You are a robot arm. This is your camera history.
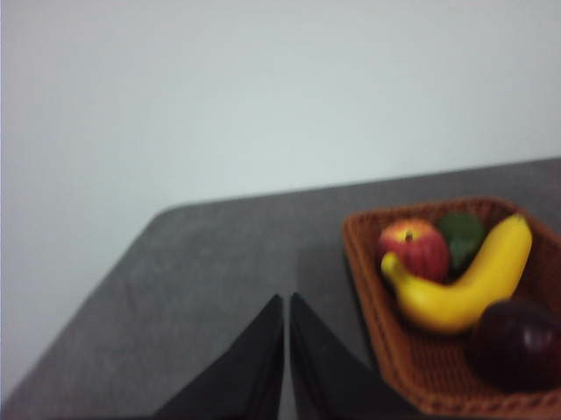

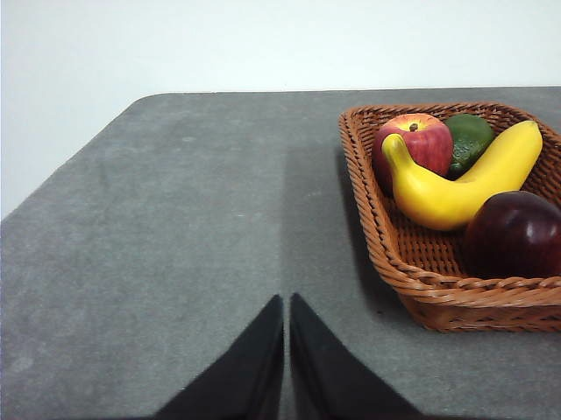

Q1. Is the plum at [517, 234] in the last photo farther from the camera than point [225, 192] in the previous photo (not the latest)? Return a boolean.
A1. false

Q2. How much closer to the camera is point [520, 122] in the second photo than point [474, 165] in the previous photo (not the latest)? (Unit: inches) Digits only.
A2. 14.5

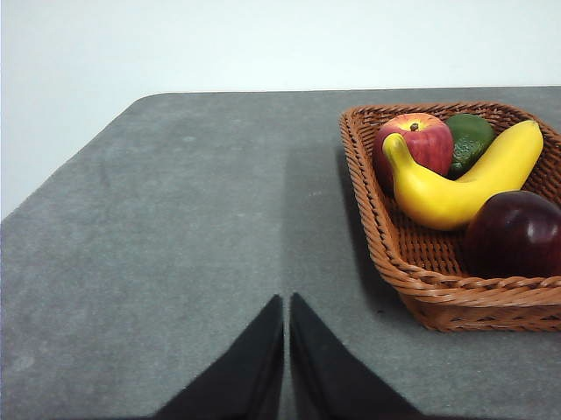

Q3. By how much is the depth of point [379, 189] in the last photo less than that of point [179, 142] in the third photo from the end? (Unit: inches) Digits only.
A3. 13.7

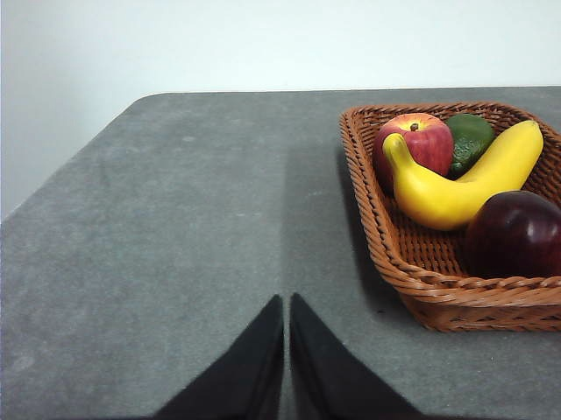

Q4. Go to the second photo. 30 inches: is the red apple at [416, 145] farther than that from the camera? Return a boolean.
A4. false

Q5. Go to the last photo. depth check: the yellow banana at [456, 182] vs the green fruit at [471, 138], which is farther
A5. green fruit

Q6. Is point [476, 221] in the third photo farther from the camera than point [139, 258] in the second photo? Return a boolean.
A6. false

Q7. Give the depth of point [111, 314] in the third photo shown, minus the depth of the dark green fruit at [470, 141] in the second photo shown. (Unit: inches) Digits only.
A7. -4.0

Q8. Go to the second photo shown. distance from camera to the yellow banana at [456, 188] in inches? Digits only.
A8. 11.8

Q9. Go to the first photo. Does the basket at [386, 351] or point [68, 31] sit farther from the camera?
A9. point [68, 31]

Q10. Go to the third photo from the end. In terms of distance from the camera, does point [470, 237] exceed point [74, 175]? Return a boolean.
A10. false

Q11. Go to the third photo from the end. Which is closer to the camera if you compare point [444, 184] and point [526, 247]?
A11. point [526, 247]

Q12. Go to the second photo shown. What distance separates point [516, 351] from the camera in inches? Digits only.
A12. 9.6

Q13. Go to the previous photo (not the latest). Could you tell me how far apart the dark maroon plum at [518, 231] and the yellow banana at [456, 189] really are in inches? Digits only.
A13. 2.4

